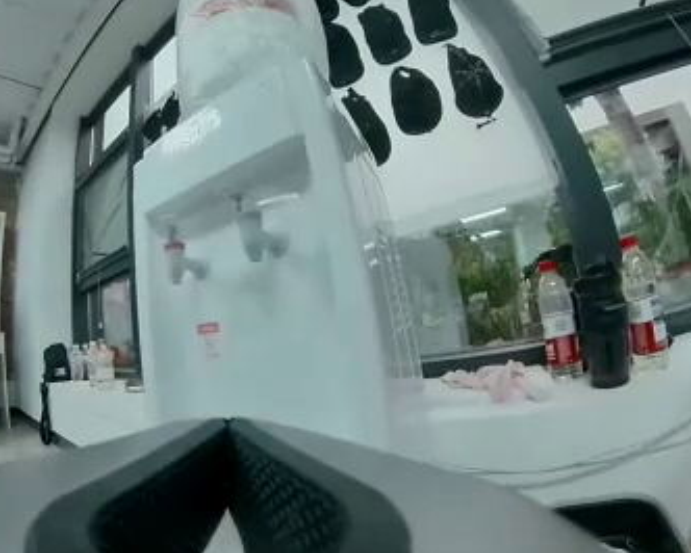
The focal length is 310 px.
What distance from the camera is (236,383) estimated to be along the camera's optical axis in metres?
0.319

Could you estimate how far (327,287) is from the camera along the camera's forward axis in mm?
297

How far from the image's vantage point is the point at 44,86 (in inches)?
62.77

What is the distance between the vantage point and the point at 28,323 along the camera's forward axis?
5.026ft

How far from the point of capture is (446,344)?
35.87 inches

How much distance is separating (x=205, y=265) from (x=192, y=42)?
396 mm

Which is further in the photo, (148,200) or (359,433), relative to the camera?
(148,200)

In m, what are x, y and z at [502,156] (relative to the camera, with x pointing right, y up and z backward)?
(0.424, 0.303, -0.816)

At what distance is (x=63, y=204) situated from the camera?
167.8cm

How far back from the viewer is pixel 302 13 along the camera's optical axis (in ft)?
1.525

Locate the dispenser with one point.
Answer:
(263, 265)

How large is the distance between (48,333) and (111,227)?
35.88 inches

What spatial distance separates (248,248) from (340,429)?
0.187m

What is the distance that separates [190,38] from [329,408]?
1.942 feet

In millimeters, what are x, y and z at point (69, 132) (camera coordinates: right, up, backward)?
(-2183, 1255, -1776)

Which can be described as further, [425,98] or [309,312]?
[425,98]

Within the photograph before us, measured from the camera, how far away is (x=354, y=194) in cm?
28.5

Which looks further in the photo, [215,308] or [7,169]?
[7,169]
